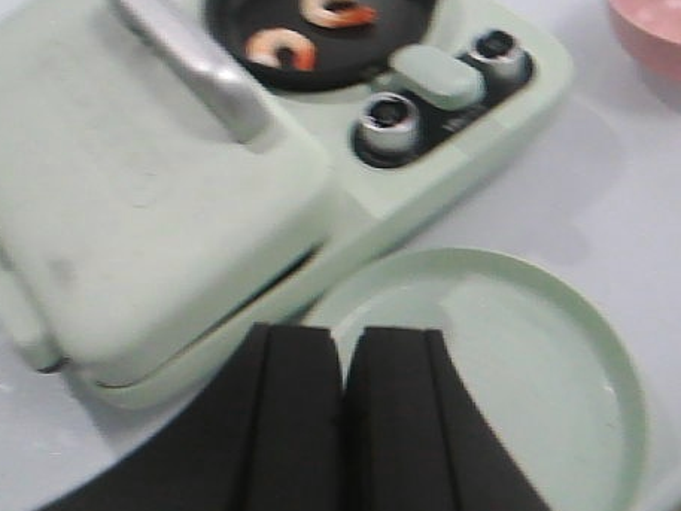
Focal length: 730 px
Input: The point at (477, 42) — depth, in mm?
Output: 442 mm
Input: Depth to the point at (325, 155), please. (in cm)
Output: 36 cm
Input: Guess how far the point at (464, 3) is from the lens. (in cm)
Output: 50 cm
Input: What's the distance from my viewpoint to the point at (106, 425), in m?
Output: 0.42 m
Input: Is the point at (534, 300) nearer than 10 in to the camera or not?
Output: no
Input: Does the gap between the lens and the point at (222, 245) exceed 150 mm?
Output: yes
